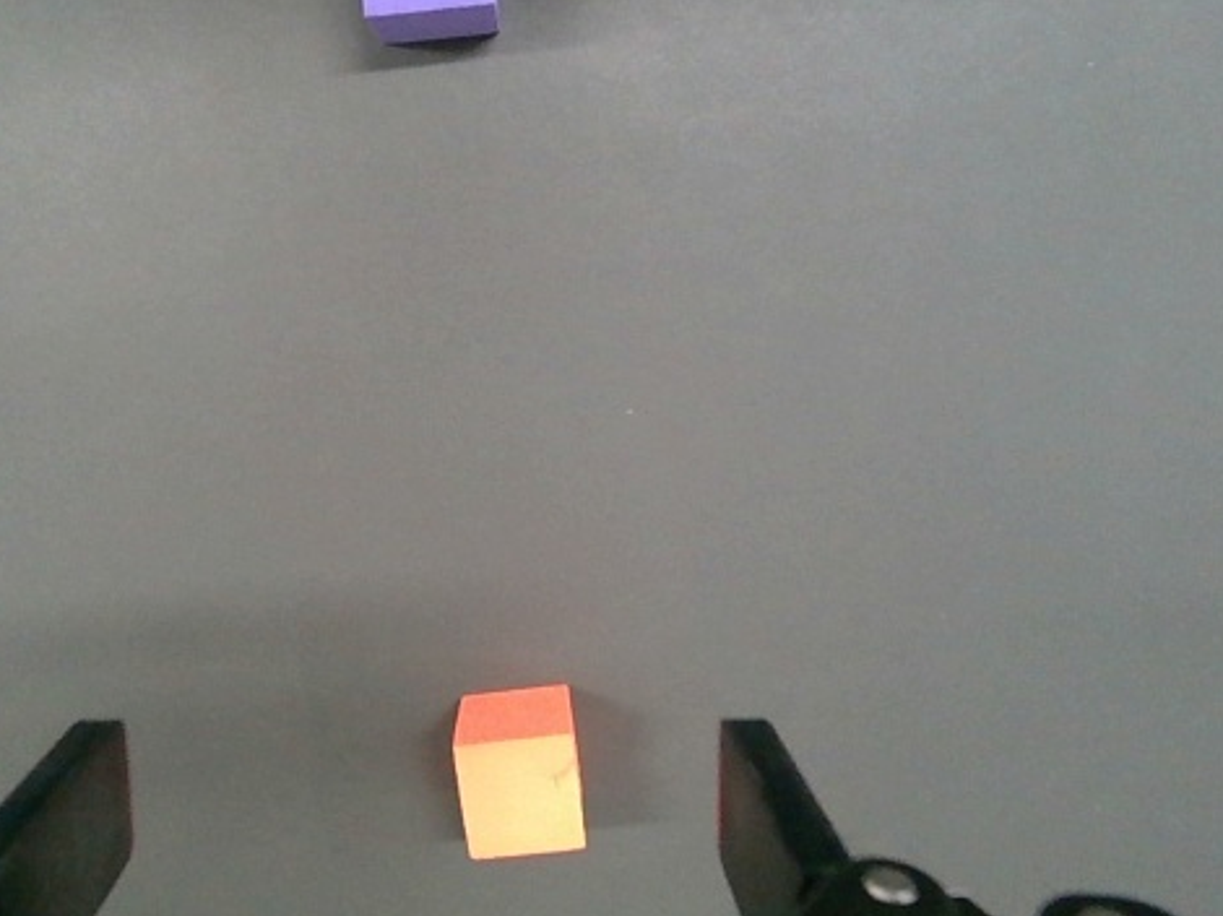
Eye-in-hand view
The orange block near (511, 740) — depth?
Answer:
0.509 m
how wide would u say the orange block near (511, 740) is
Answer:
0.060 m
